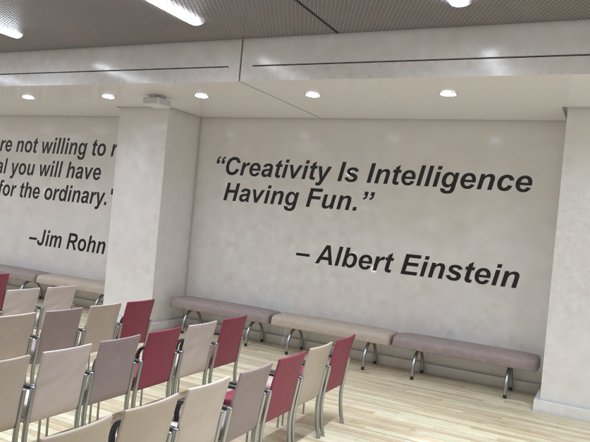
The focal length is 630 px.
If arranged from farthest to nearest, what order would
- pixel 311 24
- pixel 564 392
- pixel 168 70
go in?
pixel 168 70, pixel 564 392, pixel 311 24

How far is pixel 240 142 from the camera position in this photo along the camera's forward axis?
10149 millimetres

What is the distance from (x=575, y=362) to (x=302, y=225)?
4.28 meters

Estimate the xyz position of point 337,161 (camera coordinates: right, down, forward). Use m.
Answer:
(0.63, -0.90, 9.37)

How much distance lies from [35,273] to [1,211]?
79.3 inches

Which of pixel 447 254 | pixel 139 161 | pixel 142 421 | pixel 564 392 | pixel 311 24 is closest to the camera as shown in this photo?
pixel 142 421

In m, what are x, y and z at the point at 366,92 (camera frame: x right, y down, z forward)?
(0.84, -1.51, 7.35)

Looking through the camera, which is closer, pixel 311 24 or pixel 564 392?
pixel 311 24

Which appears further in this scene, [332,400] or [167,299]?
[167,299]

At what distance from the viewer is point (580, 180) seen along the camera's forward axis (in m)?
7.07

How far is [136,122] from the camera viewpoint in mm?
10048

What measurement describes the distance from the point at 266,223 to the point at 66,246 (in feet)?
14.2

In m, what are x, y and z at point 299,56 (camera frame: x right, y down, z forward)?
(0.05, -1.85, 7.03)

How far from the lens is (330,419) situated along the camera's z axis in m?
6.19

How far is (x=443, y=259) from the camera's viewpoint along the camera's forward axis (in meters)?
8.59

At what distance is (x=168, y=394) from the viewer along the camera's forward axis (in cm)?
567

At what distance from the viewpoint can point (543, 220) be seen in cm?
803

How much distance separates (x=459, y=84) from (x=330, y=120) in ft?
10.3

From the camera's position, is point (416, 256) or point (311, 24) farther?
point (416, 256)

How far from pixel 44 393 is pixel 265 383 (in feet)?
5.05

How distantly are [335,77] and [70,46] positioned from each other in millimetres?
3974

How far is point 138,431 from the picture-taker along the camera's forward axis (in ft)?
10.9

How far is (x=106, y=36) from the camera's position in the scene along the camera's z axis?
7.83m
